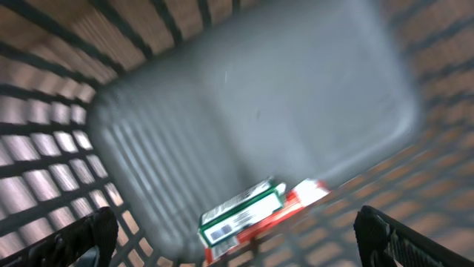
The green-and-white box at (255, 203), left or right of the fingertips, and how much? Right 20 mm
From this vantage point, how far off is the green-and-white box at (255, 203)? 258 mm
